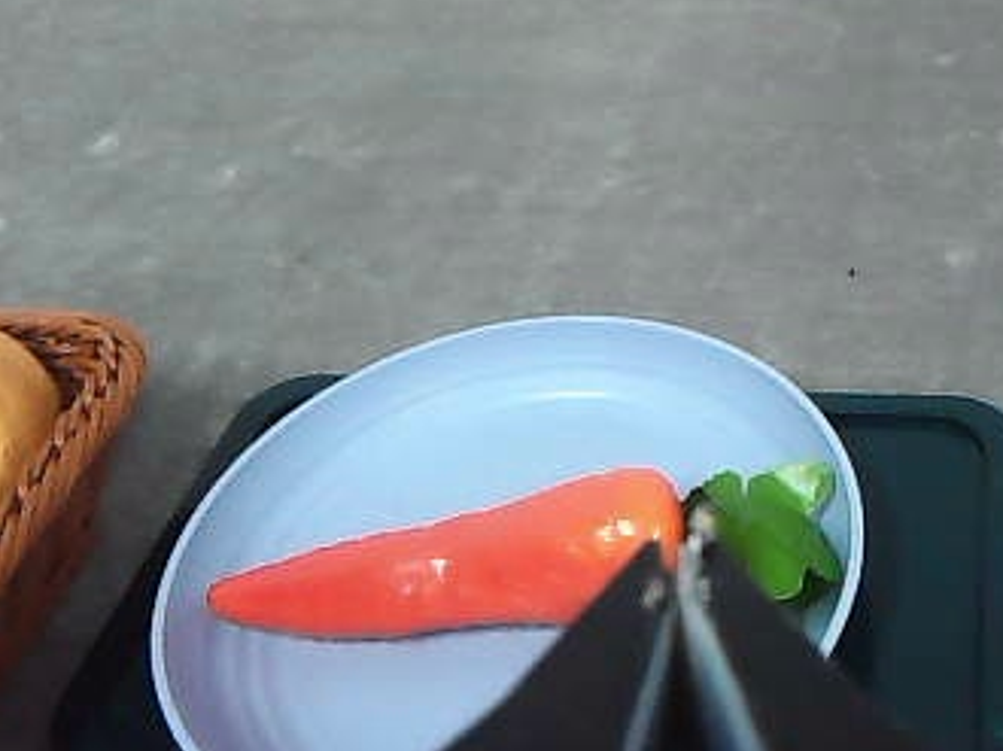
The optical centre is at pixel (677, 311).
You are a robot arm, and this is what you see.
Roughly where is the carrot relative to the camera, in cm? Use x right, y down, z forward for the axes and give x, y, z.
(-6.5, 6.9, 38.1)

